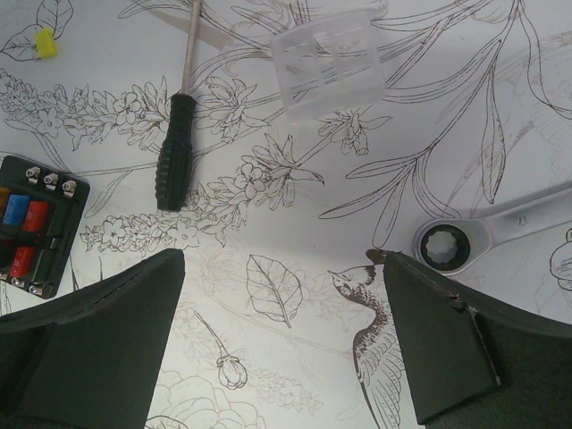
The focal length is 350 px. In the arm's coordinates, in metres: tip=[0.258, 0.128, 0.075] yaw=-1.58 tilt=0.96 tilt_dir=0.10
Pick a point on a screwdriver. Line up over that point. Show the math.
Screwdriver: pixel (175, 155)
Spot straight below the gripper: (298, 253)
Offset right in the picture ≈ -0.074 m
Offset up in the picture ≈ 0.059 m
Picture right, in the arm's axes = (cos(yaw), sin(yaw)) = (cos(-1.58), sin(-1.58)) = (-0.009, -1.000)
Picture up, in the arm's axes = (-sin(yaw), cos(yaw)) = (1.000, -0.009)
Move = offset right · picture right + offset up · picture up = -0.074 · (-0.009, -1.000) + 0.059 · (1.000, -0.009) = (0.060, 0.073) m
New position = tip + move = (0.258, 0.128) + (0.060, 0.073) = (0.318, 0.201) m
Length of the move = √(0.060² + 0.073²) = 0.094 m
Lined up before moving (within 0.02 m)? 0.094 ≥ 0.02, so no
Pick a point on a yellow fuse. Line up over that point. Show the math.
Yellow fuse: pixel (46, 46)
Spot straight below the gripper: (298, 253)
Offset right in the picture ≈ -0.179 m
Offset up in the picture ≈ 0.146 m
Picture right, in the arm's axes = (cos(yaw), sin(yaw)) = (cos(-1.58), sin(-1.58)) = (-0.009, -1.000)
Picture up, in the arm's axes = (-sin(yaw), cos(yaw)) = (1.000, -0.009)
Move = offset right · picture right + offset up · picture up = -0.179 · (-0.009, -1.000) + 0.146 · (1.000, -0.009) = (0.148, 0.178) m
New position = tip + move = (0.258, 0.128) + (0.148, 0.178) = (0.406, 0.306) m
Length of the move = √(0.148² + 0.178²) = 0.231 m
Lined up before moving (within 0.02 m)? 0.231 ≥ 0.02, so no
